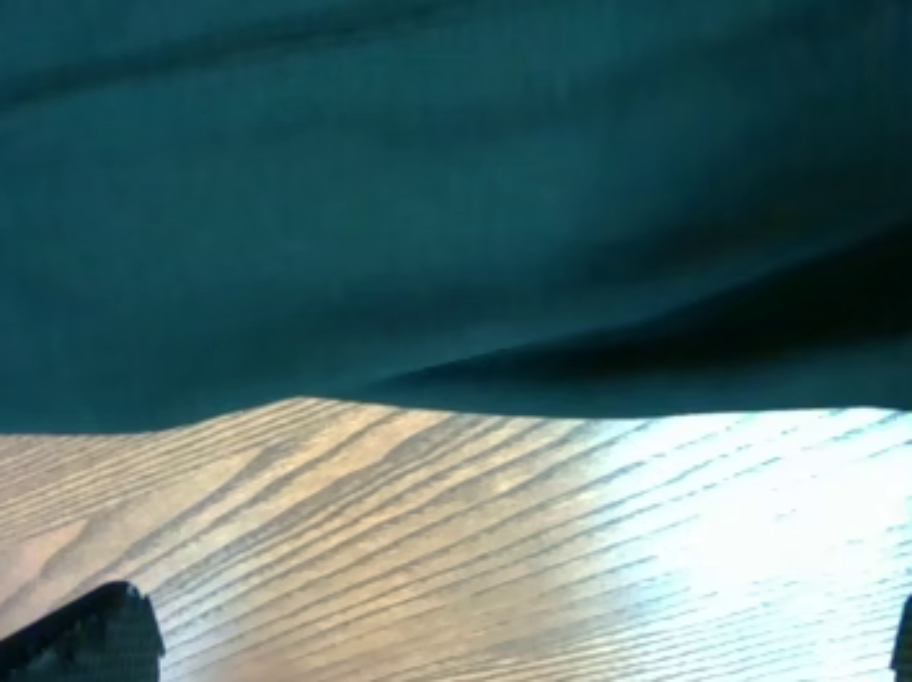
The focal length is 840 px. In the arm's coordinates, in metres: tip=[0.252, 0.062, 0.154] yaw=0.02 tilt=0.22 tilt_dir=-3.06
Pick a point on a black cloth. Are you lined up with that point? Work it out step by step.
Black cloth: at (546, 138)
Going straight down, the gripper lands at: (655, 207)
Error right in the picture: about -0.033 m
Error up in the picture: about 0.018 m
Picture right, in the arm's axes = (cos(yaw), sin(yaw)) = (cos(0.02), sin(0.02)) = (1.000, 0.020)
Picture up, in the arm's axes = (-sin(yaw), cos(yaw)) = (-0.020, 1.000)
Move = error right * picture right + error up * picture up = -0.033 * (1.000, 0.020) + 0.018 * (-0.020, 1.000) = (-0.033, 0.017) m
Goal = tip + move = (0.252, 0.062) + (-0.033, 0.017) = (0.219, 0.079) m
Distance to move = sqrt((-0.033)^2 + 0.017^2) = 0.037 m
Lined up (within 0.02 m)? 0.037 >= 0.02, so no
